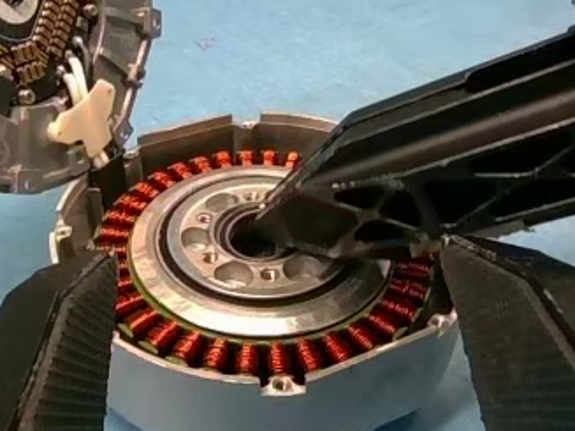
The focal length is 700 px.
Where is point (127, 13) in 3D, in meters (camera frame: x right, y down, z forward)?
(-0.040, -0.051, 0.169)

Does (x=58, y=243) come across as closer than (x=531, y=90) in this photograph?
No

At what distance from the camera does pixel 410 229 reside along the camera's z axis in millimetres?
132

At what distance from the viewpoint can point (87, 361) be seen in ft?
0.28

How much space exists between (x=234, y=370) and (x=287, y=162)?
0.07 m

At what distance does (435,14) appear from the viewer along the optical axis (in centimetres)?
32.3

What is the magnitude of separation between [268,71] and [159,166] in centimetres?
10.7

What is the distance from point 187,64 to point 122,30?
4.09 inches

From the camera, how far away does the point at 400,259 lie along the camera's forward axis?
0.14 metres

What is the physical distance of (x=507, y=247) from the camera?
0.11m

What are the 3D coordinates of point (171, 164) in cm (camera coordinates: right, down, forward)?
(-3.0, -1.3, 17.9)

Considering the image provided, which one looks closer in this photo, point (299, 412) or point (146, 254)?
point (299, 412)

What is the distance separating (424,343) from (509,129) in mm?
40

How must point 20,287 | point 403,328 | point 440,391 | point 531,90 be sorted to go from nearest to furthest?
point 20,287
point 531,90
point 403,328
point 440,391

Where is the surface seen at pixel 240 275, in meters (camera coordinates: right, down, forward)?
(-0.010, 0.012, 0.145)

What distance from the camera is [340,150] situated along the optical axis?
135mm

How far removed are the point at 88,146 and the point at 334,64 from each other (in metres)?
0.14

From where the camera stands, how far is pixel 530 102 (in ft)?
0.37

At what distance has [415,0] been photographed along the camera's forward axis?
0.34m

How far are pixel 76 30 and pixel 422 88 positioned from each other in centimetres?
8.3

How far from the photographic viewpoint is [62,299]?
81mm

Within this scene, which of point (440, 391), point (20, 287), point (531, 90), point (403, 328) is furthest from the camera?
point (440, 391)
